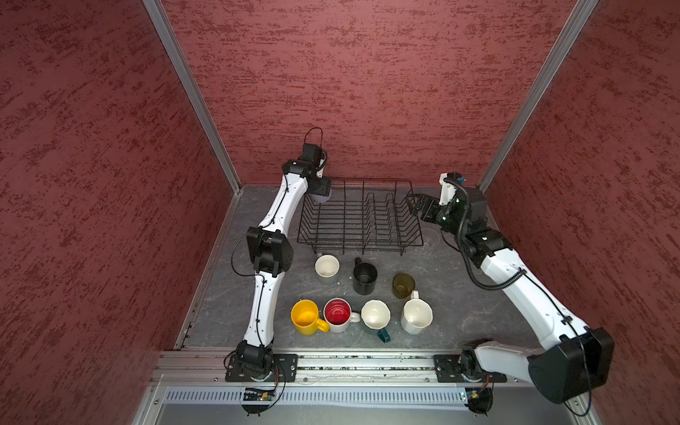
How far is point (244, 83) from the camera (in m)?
0.895
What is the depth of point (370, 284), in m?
0.865
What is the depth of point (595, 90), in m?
0.712
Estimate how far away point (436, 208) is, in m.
0.684
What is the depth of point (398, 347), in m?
0.798
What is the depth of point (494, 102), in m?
0.952
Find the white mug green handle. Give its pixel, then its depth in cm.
(376, 314), 82.5 cm
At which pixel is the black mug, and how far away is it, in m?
(364, 274), 0.913 m
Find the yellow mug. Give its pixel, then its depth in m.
(305, 313), 0.840 m
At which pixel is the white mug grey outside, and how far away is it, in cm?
(326, 265), 90.9 cm
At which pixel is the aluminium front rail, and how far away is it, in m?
(315, 366), 0.765 m
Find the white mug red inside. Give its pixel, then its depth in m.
(338, 313), 0.856 m
